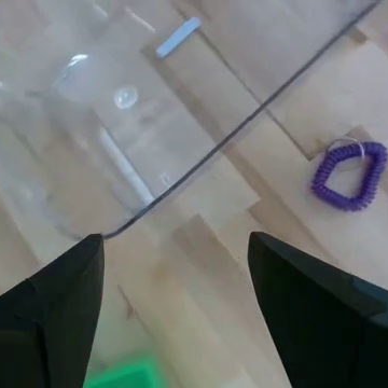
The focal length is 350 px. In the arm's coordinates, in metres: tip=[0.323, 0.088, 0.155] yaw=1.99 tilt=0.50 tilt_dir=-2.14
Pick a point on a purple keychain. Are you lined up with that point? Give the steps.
Purple keychain: pixel (350, 174)
Where the gripper would land: (226, 230)
Offset right in the image ≈ 0.086 m
Offset up in the image ≈ 0.041 m
Image right, in the arm's axes = (cos(yaw), sin(yaw)) = (cos(1.99), sin(1.99)) = (-0.407, 0.913)
Image up, in the arm's axes = (-sin(yaw), cos(yaw)) = (-0.913, -0.407)
Move = offset right · image right + offset up · image up = 0.086 · (-0.407, 0.913) + 0.041 · (-0.913, -0.407) = (-0.072, 0.062) m
New position = tip + move = (0.323, 0.088) + (-0.072, 0.062) = (0.251, 0.150) m
Distance to move = √((-0.072)² + 0.062²) = 0.095 m
Lined up (within 0.02 m)? 0.095 ≥ 0.02, so no
